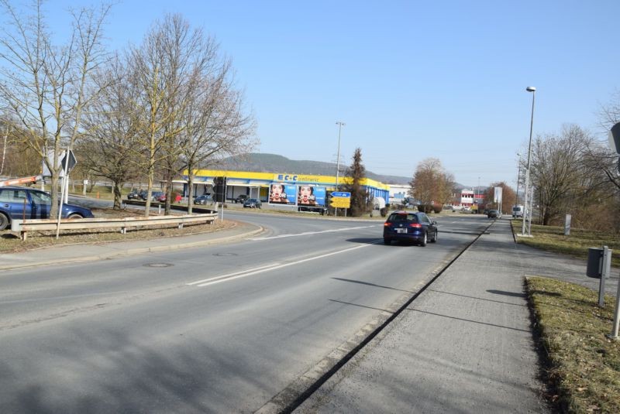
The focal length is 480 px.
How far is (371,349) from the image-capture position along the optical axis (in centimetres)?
556

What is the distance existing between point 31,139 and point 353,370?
17.5m

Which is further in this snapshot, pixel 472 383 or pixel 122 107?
pixel 122 107

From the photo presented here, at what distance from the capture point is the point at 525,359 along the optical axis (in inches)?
217

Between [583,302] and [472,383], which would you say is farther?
[583,302]

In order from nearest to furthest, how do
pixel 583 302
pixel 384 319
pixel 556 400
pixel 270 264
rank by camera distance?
pixel 556 400 → pixel 384 319 → pixel 583 302 → pixel 270 264

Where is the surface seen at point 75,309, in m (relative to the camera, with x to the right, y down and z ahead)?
(-3.41, 1.50, 6.94)

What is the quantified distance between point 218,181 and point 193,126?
346cm

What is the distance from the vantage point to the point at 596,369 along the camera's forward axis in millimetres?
4988

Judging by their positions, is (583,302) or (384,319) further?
(583,302)

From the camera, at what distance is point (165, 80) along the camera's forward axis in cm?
2230

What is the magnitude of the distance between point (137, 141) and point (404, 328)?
1848 cm

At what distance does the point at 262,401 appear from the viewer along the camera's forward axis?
13.5ft

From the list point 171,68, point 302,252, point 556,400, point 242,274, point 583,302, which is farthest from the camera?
point 171,68

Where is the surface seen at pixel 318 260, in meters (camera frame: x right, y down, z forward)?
(0.25, 1.62, 14.46)

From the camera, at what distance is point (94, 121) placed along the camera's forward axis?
2542 centimetres

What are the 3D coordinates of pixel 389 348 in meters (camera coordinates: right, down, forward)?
(0.94, 1.67, 5.63)

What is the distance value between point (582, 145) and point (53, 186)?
155 feet

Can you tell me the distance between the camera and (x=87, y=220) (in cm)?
1603

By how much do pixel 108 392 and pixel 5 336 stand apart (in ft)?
7.41

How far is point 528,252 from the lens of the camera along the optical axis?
20875 millimetres

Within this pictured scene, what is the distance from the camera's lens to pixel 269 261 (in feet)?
45.0

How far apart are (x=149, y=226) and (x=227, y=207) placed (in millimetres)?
37540
